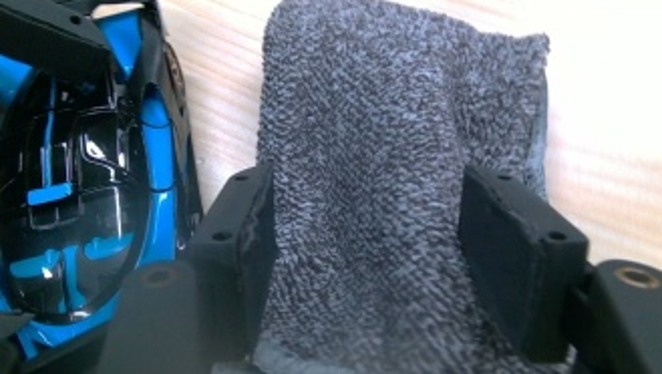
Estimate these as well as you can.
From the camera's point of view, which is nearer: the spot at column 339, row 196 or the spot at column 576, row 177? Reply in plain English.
Going with the spot at column 339, row 196.
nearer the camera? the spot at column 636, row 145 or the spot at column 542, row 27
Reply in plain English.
It's the spot at column 636, row 145.
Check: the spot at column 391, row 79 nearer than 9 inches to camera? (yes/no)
Yes
